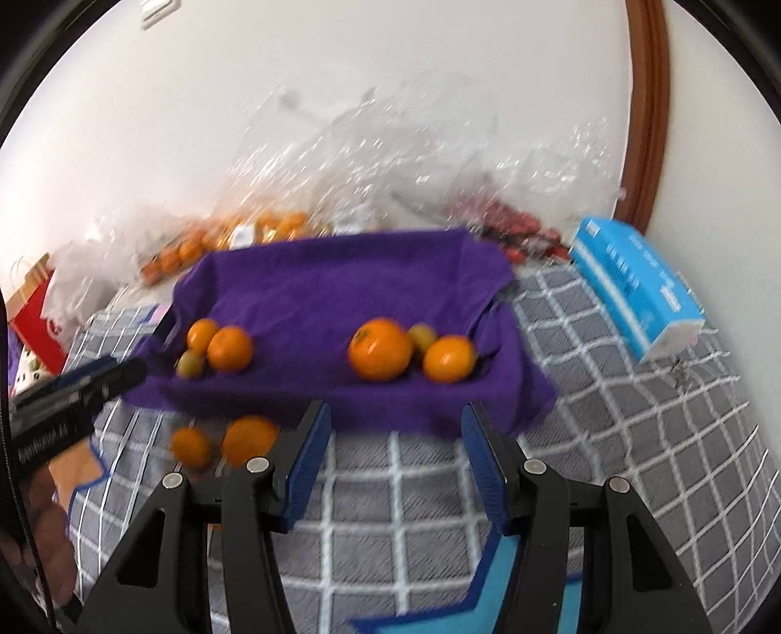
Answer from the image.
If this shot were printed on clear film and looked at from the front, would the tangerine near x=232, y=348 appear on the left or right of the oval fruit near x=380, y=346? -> left
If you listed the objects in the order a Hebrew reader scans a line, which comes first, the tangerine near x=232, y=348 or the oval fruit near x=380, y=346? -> the oval fruit
